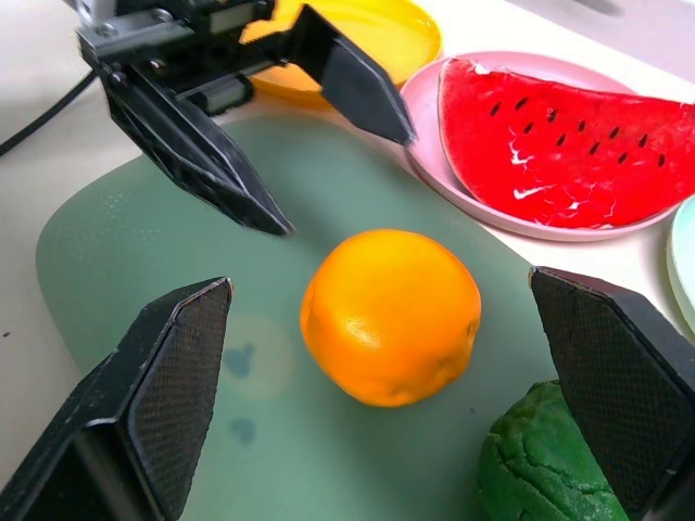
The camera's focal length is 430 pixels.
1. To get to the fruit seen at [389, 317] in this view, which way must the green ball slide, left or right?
left
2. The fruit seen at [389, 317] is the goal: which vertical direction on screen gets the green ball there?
up
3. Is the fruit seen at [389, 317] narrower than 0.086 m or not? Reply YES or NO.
YES
